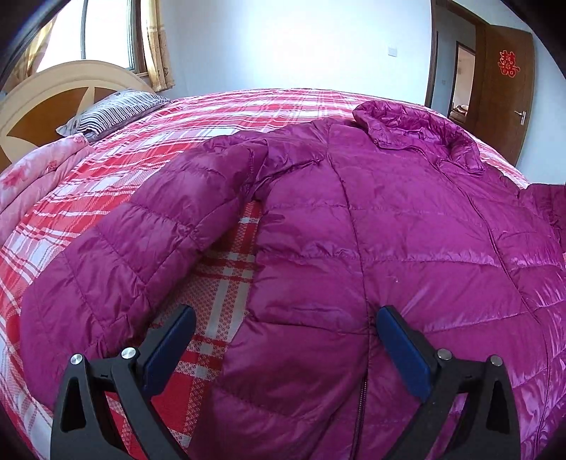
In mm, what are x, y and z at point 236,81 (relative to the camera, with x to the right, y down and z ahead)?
(-405, -1293, 1420)

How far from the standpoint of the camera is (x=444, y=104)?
2252 mm

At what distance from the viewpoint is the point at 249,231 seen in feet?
0.537

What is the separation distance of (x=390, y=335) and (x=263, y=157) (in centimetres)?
16.5

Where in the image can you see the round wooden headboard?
(46, 103)

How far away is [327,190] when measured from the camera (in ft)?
0.545

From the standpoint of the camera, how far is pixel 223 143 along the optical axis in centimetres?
20.9

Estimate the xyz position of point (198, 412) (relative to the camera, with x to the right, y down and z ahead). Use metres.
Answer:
(-0.042, 0.085, 0.073)

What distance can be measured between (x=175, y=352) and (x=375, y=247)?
122mm

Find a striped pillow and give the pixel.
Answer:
[113,111]

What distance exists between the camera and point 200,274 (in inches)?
5.38

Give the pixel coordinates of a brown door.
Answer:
(509,92)

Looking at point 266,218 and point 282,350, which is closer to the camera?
point 282,350

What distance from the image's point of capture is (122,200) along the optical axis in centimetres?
20.8

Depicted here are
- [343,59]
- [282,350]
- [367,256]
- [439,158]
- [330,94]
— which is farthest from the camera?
[343,59]

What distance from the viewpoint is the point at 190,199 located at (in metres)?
0.141

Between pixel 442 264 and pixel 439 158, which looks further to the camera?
pixel 439 158

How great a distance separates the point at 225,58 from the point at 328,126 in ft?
5.740

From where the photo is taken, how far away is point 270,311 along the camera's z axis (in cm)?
9.9

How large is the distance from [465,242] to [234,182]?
0.184 metres
